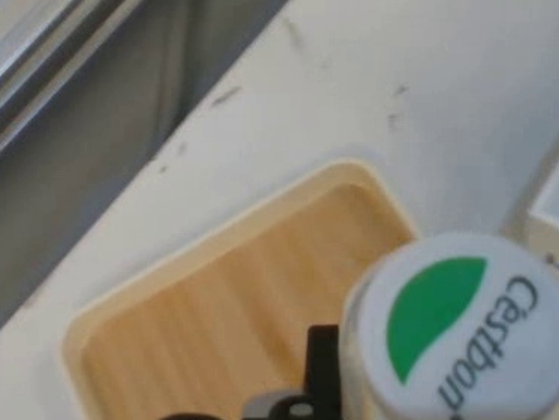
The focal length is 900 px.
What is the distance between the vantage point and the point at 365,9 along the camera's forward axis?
52.3 cm

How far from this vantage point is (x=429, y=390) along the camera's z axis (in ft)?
0.48

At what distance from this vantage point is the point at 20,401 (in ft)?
1.57

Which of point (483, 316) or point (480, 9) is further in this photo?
point (480, 9)

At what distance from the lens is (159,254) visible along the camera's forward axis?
19.46 inches

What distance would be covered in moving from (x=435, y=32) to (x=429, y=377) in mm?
386

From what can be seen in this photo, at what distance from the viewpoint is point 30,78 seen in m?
0.60

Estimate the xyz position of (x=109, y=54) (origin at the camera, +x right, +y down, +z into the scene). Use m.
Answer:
(-0.143, -0.131, 0.767)

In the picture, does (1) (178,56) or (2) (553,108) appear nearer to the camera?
(2) (553,108)

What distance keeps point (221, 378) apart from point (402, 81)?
18.9 cm

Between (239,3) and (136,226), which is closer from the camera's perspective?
(136,226)

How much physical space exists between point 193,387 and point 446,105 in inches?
7.90

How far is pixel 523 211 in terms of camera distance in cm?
45.5

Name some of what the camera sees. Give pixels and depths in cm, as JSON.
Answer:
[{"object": "tray", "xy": [214, 317], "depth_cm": 46.9}]

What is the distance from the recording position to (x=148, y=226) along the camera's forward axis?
50.2cm

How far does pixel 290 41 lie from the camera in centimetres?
52.6

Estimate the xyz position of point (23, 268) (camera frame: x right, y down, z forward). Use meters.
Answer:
(-0.236, 0.054, 0.841)

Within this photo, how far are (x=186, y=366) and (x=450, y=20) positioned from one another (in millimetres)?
240
